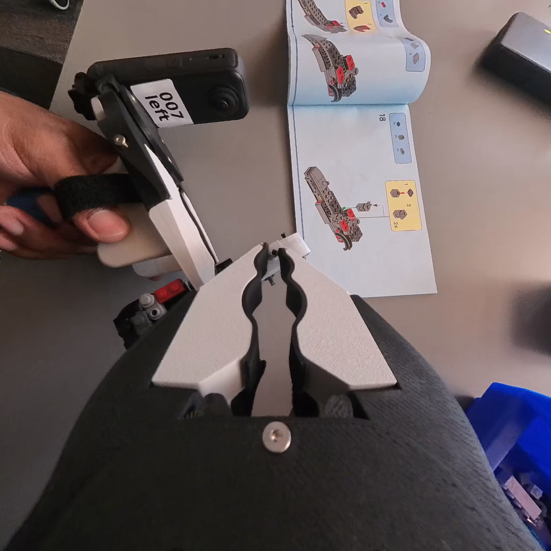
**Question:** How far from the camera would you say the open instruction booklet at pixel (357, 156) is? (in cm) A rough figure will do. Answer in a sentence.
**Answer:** The open instruction booklet at pixel (357, 156) sits 24 cm from the camera.

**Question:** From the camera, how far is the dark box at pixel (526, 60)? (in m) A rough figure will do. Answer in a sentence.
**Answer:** The camera is separated from the dark box at pixel (526, 60) by 0.24 m.

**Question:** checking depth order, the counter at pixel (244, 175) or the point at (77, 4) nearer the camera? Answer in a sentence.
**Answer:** Comparing the counter at pixel (244, 175) with the point at (77, 4), the nearer to the camera is the counter at pixel (244, 175).

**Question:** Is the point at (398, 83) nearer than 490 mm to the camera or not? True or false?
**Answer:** true

